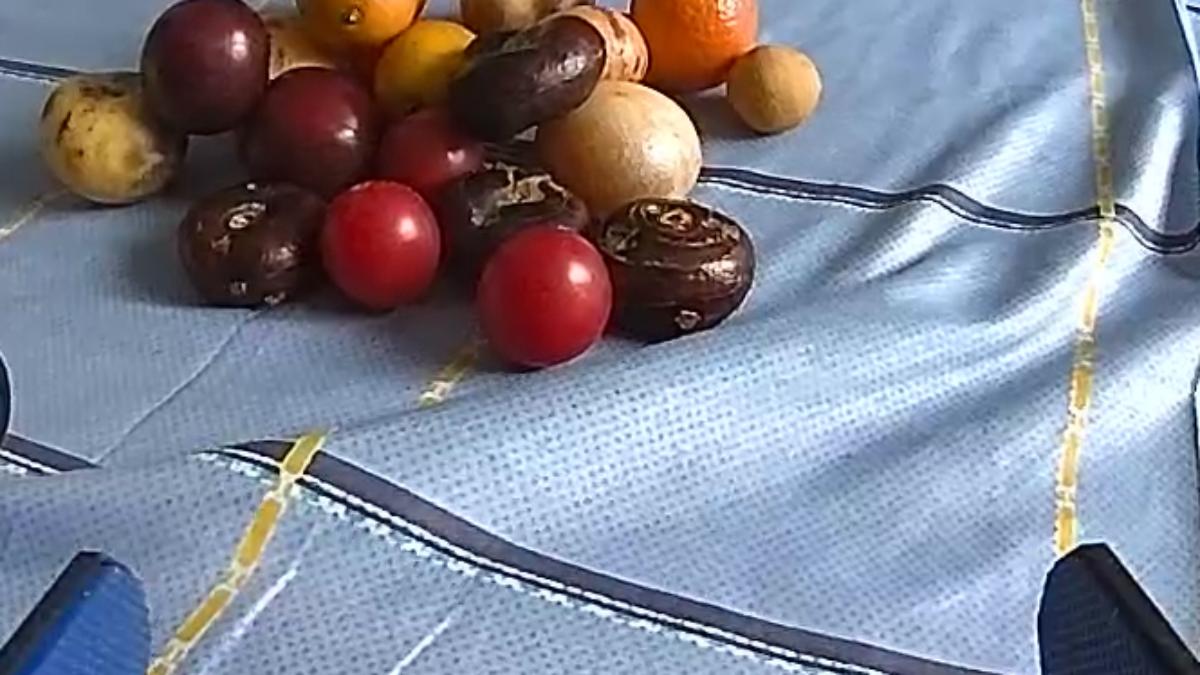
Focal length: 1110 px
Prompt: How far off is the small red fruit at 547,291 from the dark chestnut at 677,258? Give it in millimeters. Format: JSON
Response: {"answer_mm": 37}

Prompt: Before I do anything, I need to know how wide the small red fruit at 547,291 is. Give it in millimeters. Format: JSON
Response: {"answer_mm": 32}

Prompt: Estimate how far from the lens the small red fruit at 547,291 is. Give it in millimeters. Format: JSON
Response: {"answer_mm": 253}

